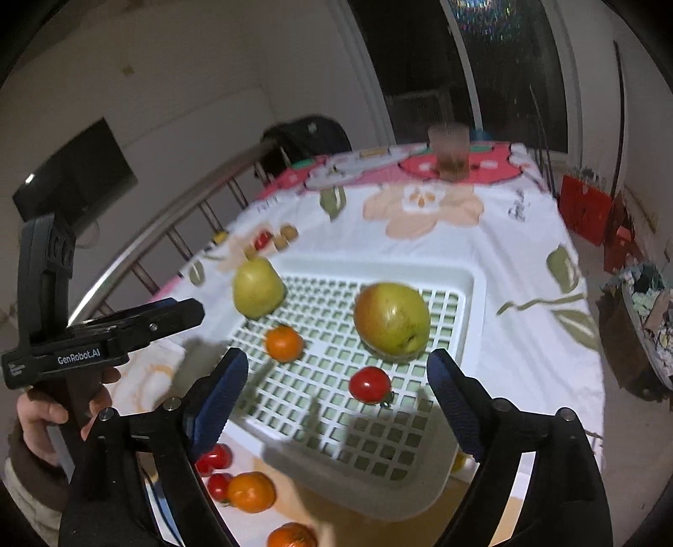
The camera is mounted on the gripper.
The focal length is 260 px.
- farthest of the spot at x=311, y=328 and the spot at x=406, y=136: The spot at x=406, y=136
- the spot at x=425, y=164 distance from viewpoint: 564 millimetres
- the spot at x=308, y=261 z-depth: 361 millimetres
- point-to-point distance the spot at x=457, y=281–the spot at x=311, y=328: 172 millimetres
